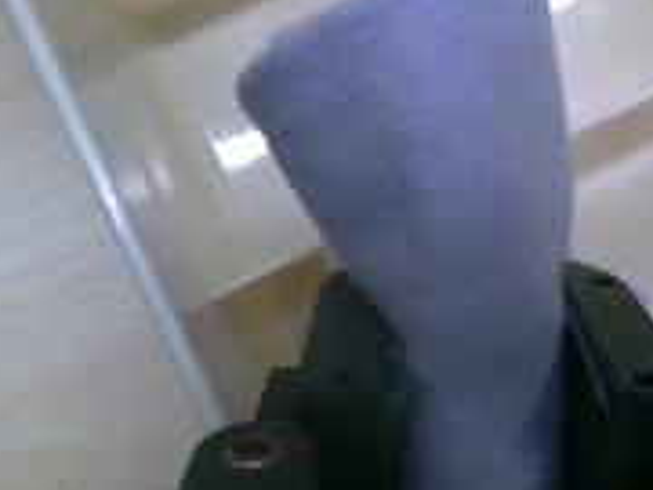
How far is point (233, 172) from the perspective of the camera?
0.174m

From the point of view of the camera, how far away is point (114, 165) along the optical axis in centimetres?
10.4

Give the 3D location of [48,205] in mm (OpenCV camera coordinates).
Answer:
(-59, -8, 175)

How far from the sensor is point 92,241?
17.5cm

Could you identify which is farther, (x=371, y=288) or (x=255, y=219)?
(x=255, y=219)

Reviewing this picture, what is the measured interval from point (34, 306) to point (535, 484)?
4.87 inches

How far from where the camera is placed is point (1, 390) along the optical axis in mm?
174

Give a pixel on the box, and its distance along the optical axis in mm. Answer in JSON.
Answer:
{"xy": [85, 114], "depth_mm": 100}

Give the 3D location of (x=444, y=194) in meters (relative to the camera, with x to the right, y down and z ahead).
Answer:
(0.012, -0.005, 0.076)

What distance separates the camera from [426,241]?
7.9 cm

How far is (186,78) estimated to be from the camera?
0.174 meters

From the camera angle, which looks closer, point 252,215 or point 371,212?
point 371,212

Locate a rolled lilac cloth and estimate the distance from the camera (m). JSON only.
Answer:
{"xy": [433, 183], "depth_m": 0.076}

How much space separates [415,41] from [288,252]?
10.5 cm

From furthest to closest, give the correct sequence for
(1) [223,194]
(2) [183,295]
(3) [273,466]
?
(1) [223,194] → (2) [183,295] → (3) [273,466]

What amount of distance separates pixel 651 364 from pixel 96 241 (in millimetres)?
128

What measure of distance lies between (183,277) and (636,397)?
0.065 meters

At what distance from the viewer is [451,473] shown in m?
0.085

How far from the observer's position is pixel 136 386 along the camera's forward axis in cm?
17.4
